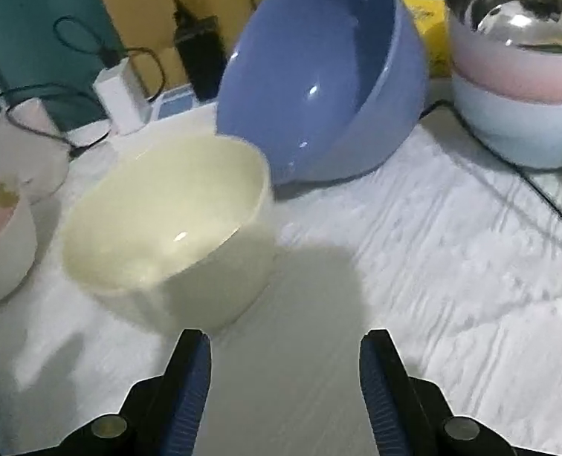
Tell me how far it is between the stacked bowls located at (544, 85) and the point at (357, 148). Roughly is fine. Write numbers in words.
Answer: One hundred six millimetres
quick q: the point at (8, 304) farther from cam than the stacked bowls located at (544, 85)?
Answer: Yes
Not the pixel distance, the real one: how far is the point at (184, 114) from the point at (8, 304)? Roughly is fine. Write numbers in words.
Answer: Two hundred twenty millimetres
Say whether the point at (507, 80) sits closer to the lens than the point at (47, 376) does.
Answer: Yes
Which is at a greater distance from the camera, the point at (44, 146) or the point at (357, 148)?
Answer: The point at (44, 146)
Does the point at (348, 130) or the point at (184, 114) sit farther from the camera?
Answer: The point at (184, 114)
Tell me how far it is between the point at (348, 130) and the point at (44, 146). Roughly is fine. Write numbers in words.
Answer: Three hundred thirty-eight millimetres
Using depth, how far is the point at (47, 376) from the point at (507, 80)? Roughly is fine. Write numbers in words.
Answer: Three hundred nine millimetres
